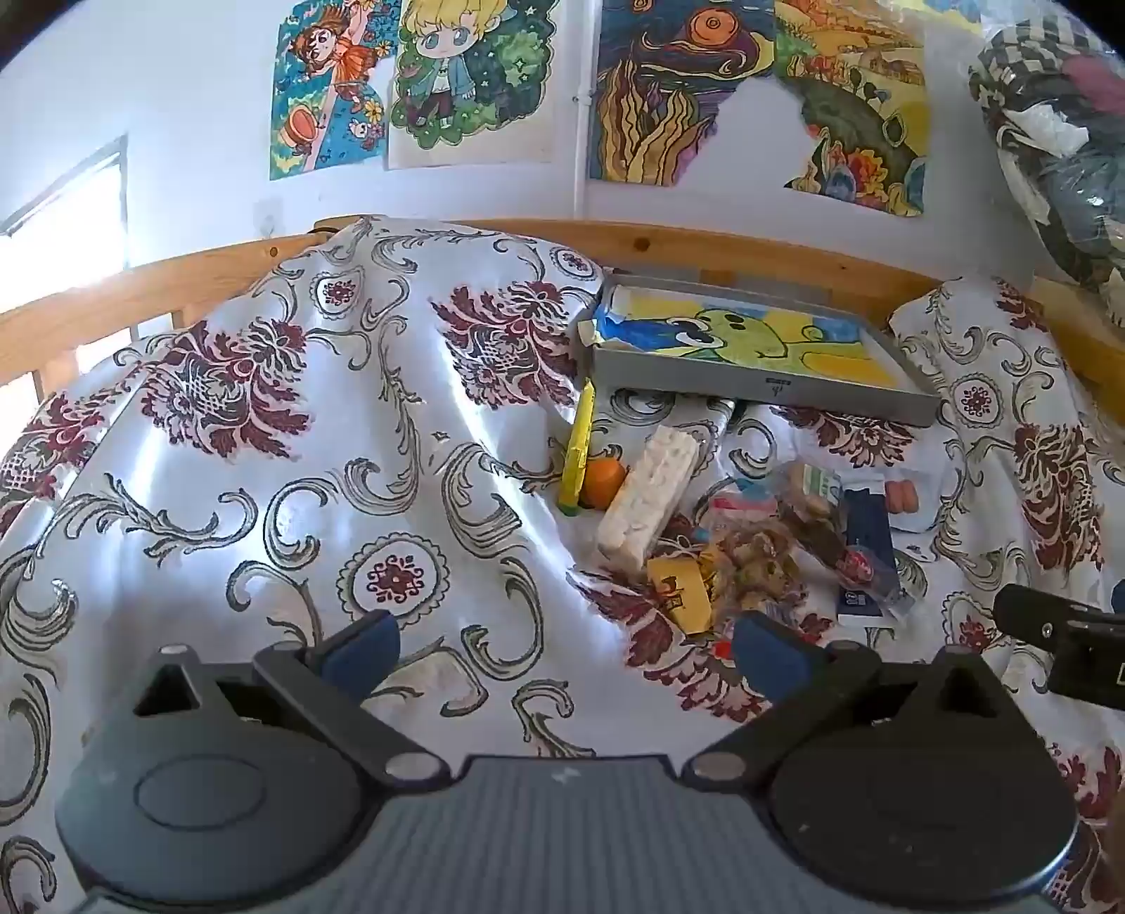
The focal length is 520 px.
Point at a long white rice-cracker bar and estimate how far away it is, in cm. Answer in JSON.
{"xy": [651, 496], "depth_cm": 34.8}
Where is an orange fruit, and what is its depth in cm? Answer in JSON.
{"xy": [603, 482], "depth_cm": 37.3}
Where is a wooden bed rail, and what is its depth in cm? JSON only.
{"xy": [704, 243], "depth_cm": 62.4}
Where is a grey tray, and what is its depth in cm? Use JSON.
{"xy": [767, 380], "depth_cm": 43.1}
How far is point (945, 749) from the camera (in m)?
0.051
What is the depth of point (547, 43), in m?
0.556
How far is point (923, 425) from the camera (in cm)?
43.0
